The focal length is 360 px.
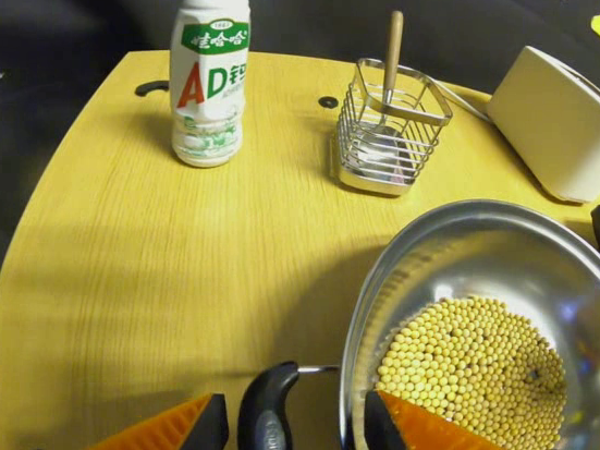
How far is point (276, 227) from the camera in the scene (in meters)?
0.271

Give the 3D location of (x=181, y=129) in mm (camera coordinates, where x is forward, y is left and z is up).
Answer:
(266, 97, 90)

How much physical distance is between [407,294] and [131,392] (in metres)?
0.188

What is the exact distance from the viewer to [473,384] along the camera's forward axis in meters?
0.195

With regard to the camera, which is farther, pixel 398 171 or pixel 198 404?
pixel 398 171

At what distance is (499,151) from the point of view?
44.3cm

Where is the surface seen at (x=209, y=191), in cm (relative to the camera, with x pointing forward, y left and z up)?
(28.2, 7.5, 3.2)

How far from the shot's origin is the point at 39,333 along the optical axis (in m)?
0.168

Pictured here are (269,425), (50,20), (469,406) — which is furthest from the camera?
(50,20)

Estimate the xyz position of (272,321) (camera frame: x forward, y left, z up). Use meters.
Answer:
(0.215, 0.017, -0.071)

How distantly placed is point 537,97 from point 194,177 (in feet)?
1.544

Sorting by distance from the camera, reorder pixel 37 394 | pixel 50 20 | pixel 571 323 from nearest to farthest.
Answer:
pixel 37 394
pixel 571 323
pixel 50 20

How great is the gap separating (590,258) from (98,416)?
0.372 meters

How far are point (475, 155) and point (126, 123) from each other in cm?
42.7

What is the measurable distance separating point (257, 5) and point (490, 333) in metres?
0.596

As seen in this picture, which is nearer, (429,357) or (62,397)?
(62,397)

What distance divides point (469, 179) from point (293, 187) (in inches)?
8.62

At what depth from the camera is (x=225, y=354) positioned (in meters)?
0.194

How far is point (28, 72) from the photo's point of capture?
419 mm

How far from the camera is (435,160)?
15.06 inches

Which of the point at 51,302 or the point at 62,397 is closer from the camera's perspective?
the point at 62,397

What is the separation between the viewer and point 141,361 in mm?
178

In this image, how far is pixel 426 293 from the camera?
9.12 inches
